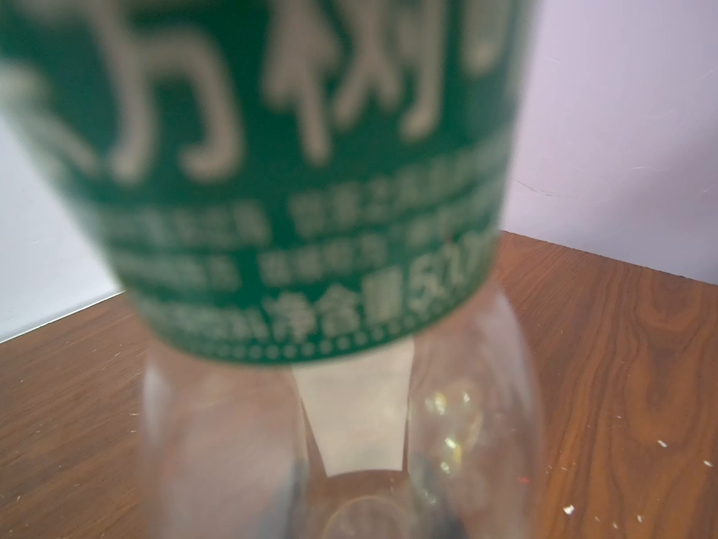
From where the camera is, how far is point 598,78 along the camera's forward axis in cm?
41.6

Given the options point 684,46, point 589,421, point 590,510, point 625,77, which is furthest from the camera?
point 625,77

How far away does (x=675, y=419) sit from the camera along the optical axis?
0.24 metres

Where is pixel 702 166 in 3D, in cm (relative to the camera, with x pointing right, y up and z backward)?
(41.0, 11.5, -38.4)

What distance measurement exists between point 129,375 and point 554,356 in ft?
1.38

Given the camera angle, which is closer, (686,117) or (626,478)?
(626,478)

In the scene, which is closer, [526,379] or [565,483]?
[565,483]

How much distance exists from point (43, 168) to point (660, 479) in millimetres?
655

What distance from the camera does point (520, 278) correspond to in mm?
409

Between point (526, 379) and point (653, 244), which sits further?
point (653, 244)

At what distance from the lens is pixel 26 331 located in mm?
385

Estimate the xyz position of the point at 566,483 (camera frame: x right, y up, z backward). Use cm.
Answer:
(14.1, -13.7, -20.2)

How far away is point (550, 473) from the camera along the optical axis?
20.7cm

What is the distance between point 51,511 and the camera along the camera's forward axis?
0.19 meters

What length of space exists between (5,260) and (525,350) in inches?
24.19

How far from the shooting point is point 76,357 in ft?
1.03

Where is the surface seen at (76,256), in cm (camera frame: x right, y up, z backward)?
(-39.8, 1.7, -41.4)

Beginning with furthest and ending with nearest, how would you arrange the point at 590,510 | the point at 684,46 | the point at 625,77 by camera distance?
the point at 625,77, the point at 684,46, the point at 590,510

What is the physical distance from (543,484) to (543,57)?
0.49 metres

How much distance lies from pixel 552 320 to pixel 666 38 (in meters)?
0.33

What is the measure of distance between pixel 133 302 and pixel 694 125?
0.70 m

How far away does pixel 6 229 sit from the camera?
360 millimetres

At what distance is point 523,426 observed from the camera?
22.9cm
